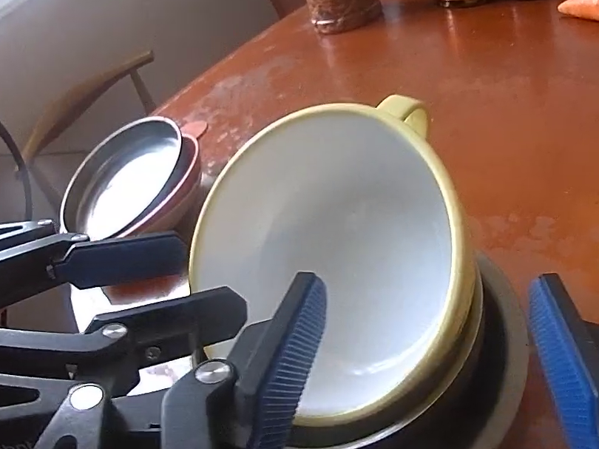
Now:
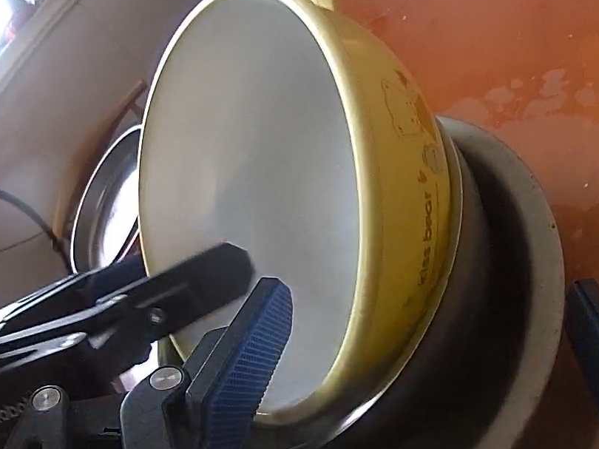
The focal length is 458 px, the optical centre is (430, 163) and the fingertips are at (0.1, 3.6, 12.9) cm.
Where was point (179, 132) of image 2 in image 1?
[257, 178]
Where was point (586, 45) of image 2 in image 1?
[577, 203]
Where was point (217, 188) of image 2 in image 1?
[268, 233]
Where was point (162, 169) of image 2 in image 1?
[227, 204]
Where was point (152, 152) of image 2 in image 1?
[226, 188]
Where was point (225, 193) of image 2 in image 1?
[273, 239]
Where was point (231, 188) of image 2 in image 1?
[279, 236]
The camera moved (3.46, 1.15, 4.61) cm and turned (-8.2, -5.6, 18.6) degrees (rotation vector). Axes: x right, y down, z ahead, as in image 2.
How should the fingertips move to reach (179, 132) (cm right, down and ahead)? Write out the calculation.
In image 1: (257, 178)
Lens distortion: too large to triangulate
Depth ≈ 14.0 cm
Right of the camera ≈ -8.6 cm
Down from the camera ≈ -1.0 cm
Offset = (right, down, depth) − fingertips = (-8.6, -1.0, 14.0) − (0.1, 3.6, 12.9) = (-8.7, -4.6, 1.1) cm
Is that point where the fingertips would close? no
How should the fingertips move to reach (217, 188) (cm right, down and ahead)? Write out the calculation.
In image 1: (268, 233)
Lens distortion: too large to triangulate
Depth ≈ 14.9 cm
Right of the camera ≈ -7.5 cm
Down from the camera ≈ 0.9 cm
Offset = (right, down, depth) − fingertips = (-7.5, 0.9, 14.9) − (0.1, 3.6, 12.9) = (-7.6, -2.7, 2.0) cm
Is that point where the fingertips would close? no
